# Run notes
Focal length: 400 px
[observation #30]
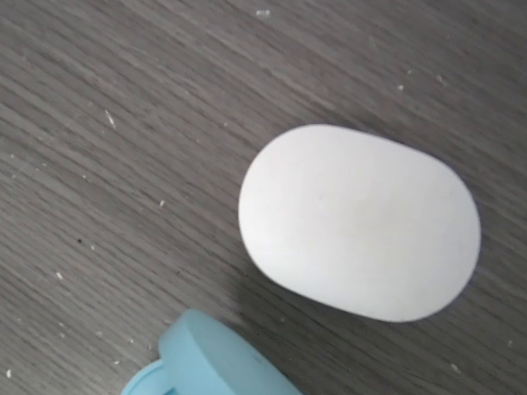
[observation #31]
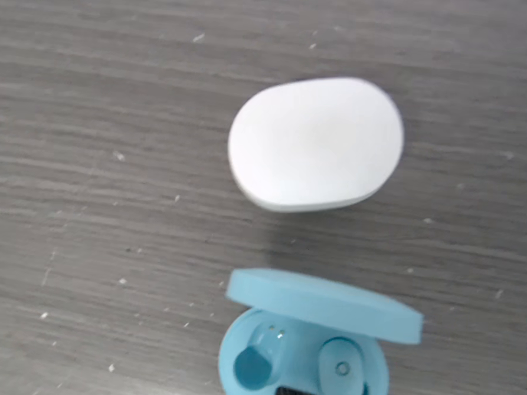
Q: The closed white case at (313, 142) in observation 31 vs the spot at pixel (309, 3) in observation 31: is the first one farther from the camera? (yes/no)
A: no
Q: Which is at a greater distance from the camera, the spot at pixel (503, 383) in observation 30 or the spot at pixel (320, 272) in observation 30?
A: the spot at pixel (503, 383) in observation 30
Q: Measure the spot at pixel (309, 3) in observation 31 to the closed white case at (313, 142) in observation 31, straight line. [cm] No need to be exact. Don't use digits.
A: seven centimetres
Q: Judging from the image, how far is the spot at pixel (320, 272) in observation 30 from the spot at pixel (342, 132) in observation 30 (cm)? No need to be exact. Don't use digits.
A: three centimetres
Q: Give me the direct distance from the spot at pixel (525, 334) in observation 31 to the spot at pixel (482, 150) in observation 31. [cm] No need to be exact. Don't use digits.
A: seven centimetres
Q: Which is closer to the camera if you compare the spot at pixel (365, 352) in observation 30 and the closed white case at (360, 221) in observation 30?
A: the closed white case at (360, 221) in observation 30
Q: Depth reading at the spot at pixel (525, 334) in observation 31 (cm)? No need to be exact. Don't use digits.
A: fifteen centimetres
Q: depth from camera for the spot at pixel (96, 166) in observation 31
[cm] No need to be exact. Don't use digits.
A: seventeen centimetres
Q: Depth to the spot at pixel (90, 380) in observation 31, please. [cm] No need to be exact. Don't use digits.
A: fifteen centimetres
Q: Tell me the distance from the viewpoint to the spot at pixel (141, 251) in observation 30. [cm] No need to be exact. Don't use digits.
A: twelve centimetres
